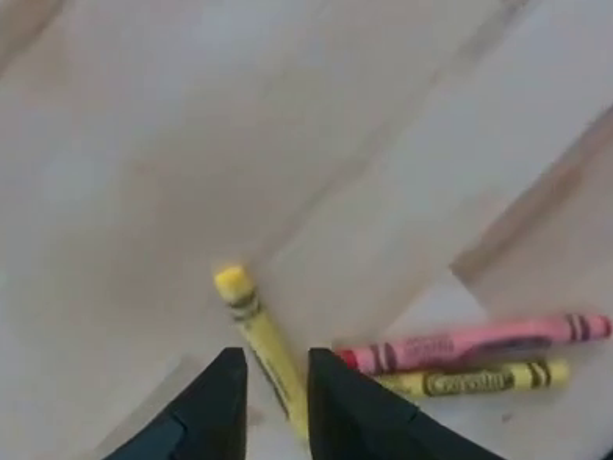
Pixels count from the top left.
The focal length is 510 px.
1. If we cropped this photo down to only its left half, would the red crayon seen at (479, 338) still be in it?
no
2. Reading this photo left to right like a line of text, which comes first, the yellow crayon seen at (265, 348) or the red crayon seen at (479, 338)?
the yellow crayon
